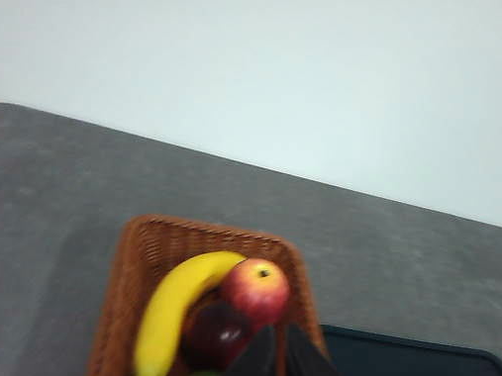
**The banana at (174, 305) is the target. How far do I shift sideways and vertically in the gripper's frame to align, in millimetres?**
left by 98, then down by 137

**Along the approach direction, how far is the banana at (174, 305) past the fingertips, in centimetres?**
25.5

